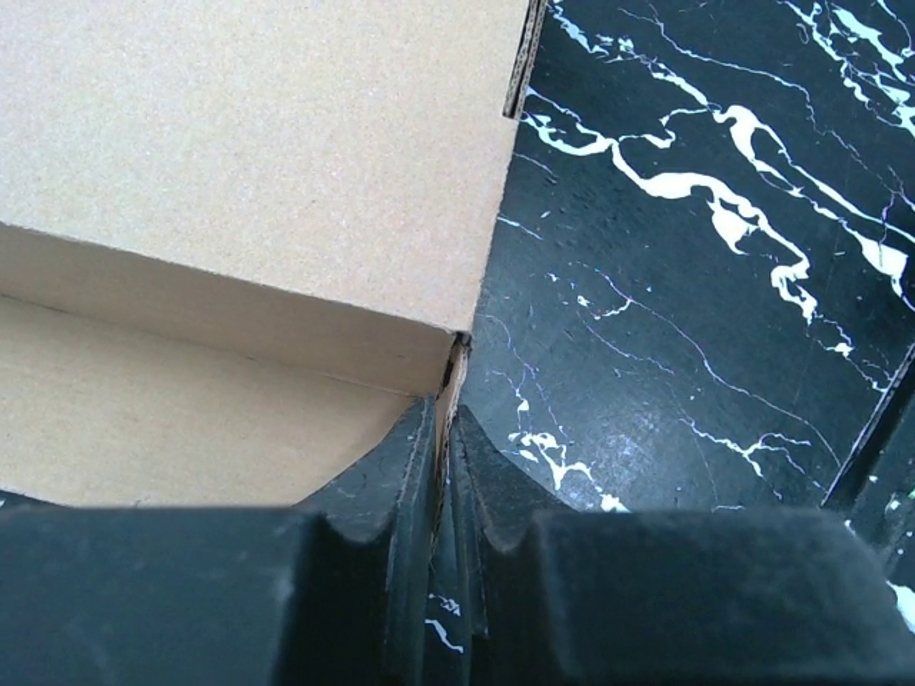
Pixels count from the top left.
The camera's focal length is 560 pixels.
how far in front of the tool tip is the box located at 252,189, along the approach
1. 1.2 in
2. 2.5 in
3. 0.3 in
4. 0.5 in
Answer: 1
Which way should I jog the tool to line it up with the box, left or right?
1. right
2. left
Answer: 2
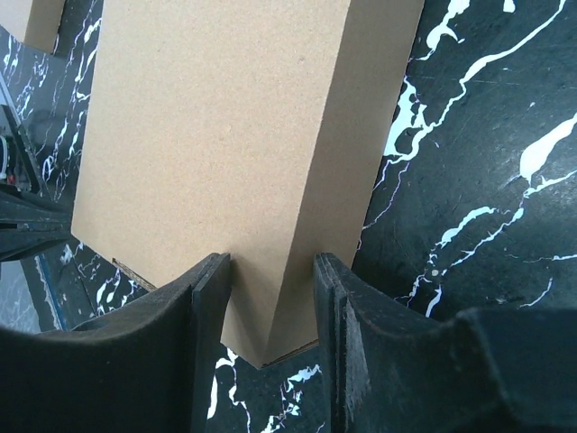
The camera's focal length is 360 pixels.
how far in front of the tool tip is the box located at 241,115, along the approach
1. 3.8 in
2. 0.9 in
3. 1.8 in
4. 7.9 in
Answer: 3
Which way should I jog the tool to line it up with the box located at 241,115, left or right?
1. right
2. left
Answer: 2
